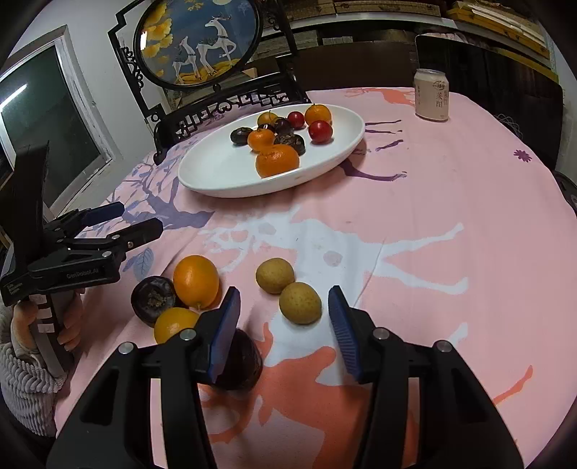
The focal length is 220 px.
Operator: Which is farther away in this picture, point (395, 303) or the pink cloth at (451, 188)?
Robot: The pink cloth at (451, 188).
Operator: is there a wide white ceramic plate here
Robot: Yes.
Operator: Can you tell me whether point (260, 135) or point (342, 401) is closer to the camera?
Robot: Point (342, 401).
